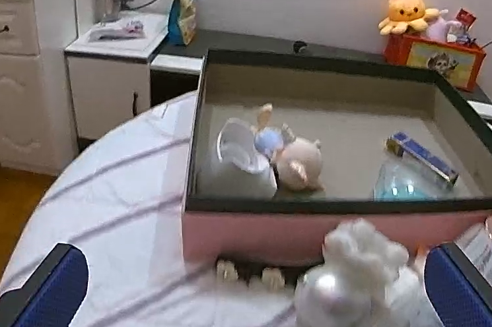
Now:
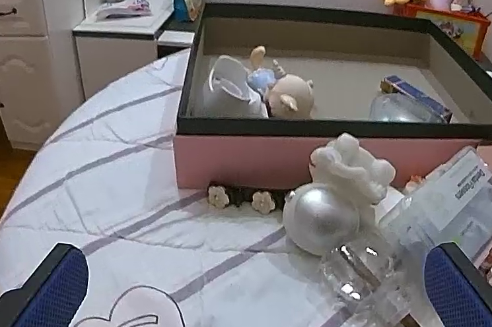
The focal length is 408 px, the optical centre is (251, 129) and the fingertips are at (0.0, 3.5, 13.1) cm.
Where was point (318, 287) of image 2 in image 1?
out of view
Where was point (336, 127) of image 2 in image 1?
[349, 206]
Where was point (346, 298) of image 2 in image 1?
out of view
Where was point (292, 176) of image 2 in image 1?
[302, 252]
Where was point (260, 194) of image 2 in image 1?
[270, 270]
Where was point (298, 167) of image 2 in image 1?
[309, 243]
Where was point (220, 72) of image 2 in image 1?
[227, 135]
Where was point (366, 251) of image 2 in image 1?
out of view
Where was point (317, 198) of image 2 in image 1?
[331, 283]
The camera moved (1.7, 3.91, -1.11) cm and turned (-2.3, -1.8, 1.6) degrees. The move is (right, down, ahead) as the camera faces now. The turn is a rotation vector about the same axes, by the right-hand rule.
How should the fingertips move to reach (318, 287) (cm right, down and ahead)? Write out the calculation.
Match in image 1: out of view, so can't triangulate
Depth by eye ≈ 22.0 cm
Right of the camera ≈ 3.9 cm
Down from the camera ≈ 9.1 cm
From the fingertips = (right, down, depth) - fingertips = (3.9, 9.1, 22.0) - (0.0, 3.5, 13.1) = (3.9, 5.6, 8.9) cm
Would closing now pinch that exact spot? no
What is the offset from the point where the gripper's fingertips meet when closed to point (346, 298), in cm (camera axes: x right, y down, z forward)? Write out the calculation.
Match in image 1: out of view, so can't triangulate
Depth by eye ≈ 21.2 cm
Right of the camera ≈ 5.4 cm
Down from the camera ≈ 9.6 cm
From the fingertips = (right, down, depth) - fingertips = (5.4, 9.6, 21.2) - (0.0, 3.5, 13.1) = (5.4, 6.1, 8.1) cm
Would closing now pinch that exact spot? no
